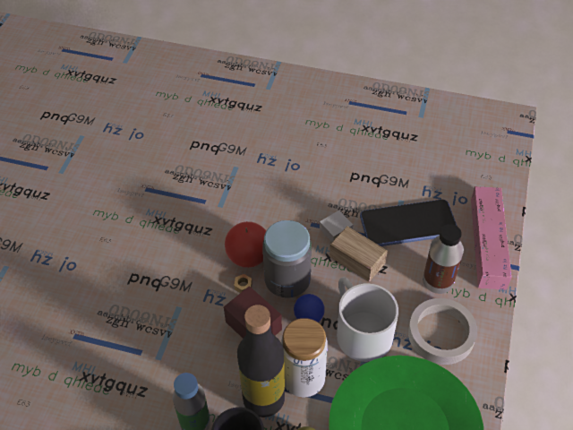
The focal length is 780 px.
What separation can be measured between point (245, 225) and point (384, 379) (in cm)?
31.5

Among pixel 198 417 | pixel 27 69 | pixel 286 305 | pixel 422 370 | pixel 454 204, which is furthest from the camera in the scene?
pixel 27 69

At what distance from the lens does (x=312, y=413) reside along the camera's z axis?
3.612 ft

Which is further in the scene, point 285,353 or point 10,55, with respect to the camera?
point 10,55

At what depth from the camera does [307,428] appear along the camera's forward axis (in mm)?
1050

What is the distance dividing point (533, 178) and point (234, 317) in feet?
5.182

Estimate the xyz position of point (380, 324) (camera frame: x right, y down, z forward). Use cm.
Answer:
(14.1, 16.5, 118.1)

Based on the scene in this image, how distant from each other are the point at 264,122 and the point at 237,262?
334 mm

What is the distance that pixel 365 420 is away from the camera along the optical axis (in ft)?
3.575

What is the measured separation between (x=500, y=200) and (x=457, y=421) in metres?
0.384

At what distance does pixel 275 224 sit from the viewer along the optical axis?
1.158m

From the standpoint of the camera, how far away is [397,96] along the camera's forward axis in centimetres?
148.0

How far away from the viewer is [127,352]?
3.809 feet

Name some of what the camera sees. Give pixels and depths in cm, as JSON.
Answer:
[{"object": "phone", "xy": [406, 222], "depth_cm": 129.0}, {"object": "ball", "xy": [309, 307], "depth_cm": 115.3}, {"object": "nut", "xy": [242, 279], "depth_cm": 122.8}]

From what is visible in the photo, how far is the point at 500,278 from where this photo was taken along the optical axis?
119.5 centimetres

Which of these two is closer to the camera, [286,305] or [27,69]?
[286,305]

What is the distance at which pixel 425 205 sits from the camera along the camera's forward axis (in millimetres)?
1311

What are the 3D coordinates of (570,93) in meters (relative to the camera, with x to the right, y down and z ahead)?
(0.971, -0.414, 2.677)
